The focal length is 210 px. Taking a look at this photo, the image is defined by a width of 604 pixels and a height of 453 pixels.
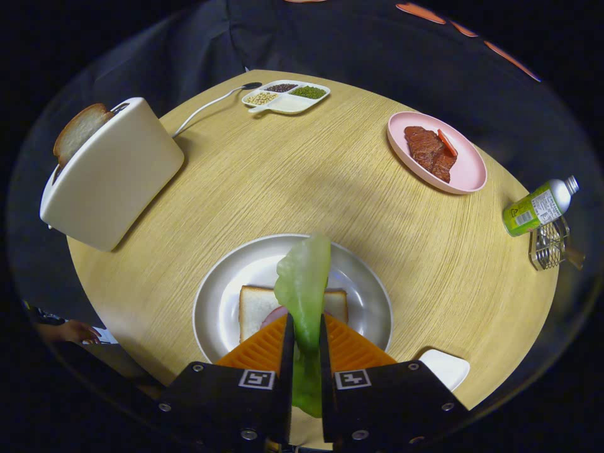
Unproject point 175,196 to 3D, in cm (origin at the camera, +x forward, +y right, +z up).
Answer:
(26.1, -18.7, 5.2)

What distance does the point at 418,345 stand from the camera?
17.1 cm

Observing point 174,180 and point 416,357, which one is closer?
point 416,357

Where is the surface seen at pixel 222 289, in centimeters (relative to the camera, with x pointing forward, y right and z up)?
(19.1, -8.2, -7.2)

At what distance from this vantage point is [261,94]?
35.3 cm

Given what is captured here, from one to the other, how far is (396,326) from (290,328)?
0.452ft

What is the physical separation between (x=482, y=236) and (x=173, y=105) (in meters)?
1.139

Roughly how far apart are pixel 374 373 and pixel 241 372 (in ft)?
0.183

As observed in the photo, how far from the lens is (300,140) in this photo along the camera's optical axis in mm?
294

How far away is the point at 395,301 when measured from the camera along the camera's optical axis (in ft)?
0.642

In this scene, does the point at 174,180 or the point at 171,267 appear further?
the point at 174,180

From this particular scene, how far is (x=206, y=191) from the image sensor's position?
0.259 metres

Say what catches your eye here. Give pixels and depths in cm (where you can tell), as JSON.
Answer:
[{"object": "round silver plate", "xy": [226, 277], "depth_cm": 19.3}, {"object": "round wooden table", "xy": [289, 183], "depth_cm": 25.8}, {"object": "pink plate", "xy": [469, 170], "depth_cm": 25.9}, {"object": "leafy greens", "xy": [302, 277], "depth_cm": 14.4}, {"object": "green bottle", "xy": [534, 208]}, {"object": "white toaster", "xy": [111, 172]}]

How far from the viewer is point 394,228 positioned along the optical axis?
0.230m

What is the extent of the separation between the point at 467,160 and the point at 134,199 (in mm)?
540

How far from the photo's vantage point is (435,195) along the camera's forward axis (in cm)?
24.8

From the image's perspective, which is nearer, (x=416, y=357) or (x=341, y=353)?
(x=341, y=353)

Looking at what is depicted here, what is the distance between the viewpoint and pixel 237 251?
7.42 inches
